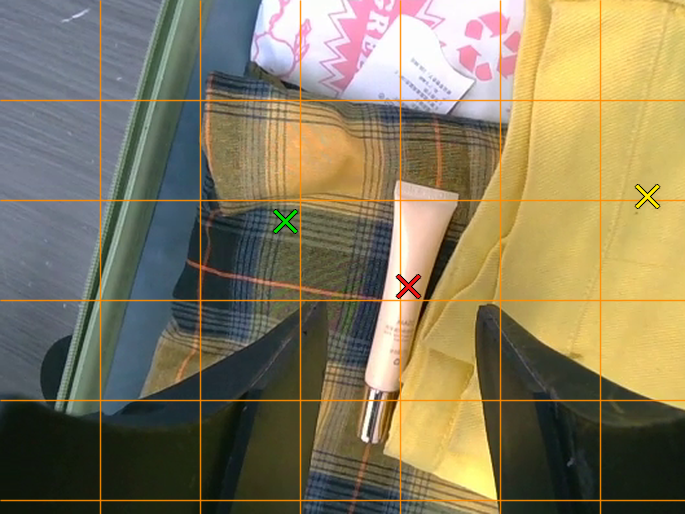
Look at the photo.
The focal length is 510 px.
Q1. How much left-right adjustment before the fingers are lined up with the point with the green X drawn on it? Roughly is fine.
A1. Left 0.06 metres.

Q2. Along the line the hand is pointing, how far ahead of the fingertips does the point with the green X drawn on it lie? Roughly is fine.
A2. 0.08 metres.

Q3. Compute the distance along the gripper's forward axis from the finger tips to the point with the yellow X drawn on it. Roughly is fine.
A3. 0.06 metres.

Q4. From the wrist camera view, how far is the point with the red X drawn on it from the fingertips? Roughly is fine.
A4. 0.09 metres.

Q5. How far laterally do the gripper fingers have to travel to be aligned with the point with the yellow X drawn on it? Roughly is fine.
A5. Right 0.10 metres.

